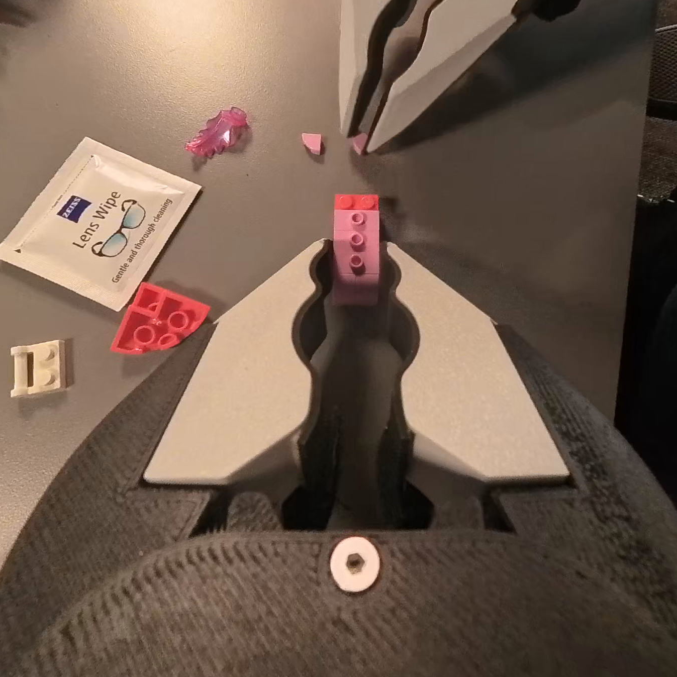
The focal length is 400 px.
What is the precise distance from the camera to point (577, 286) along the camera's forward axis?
151 mm

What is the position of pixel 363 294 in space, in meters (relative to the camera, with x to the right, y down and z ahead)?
(0.009, -0.017, 0.141)

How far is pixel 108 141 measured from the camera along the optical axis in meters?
0.156

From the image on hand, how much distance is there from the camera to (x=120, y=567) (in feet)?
0.195

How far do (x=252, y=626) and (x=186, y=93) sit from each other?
18.2 centimetres

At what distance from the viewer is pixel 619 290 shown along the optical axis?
15.1 cm

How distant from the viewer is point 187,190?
0.501ft

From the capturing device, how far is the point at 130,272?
14.7 centimetres

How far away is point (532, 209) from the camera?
0.156 meters

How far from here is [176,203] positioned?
152mm

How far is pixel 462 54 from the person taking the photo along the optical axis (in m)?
0.120

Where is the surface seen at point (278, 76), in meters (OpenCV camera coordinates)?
(-0.025, -0.114, 0.163)

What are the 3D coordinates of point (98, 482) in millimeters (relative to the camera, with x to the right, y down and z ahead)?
(-37, 21, 68)

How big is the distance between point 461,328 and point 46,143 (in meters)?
0.171
